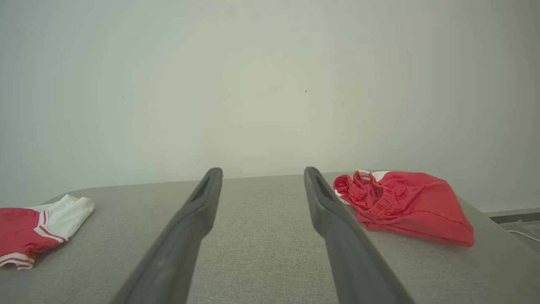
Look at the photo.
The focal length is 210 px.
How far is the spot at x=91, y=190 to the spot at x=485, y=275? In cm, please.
86.3

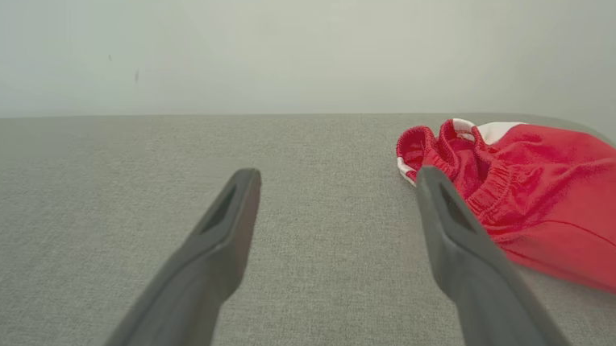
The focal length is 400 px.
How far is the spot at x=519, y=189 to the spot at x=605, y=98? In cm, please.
41.0

